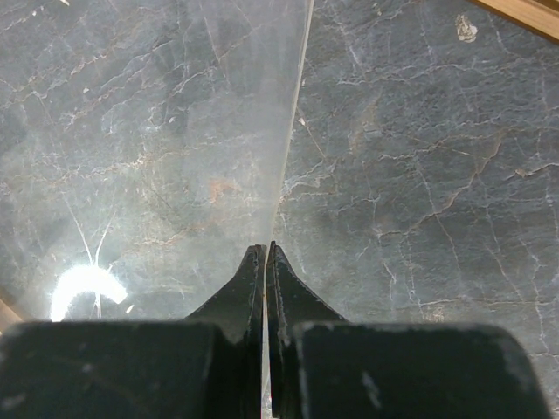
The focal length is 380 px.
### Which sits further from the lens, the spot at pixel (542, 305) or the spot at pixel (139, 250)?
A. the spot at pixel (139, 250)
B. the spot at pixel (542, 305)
A.

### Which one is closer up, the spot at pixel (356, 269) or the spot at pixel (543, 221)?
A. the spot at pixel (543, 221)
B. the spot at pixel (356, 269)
A.

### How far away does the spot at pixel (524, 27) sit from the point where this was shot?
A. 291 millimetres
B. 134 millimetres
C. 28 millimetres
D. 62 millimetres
B.

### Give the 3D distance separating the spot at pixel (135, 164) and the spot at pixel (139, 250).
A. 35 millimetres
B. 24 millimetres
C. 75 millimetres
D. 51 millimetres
D.

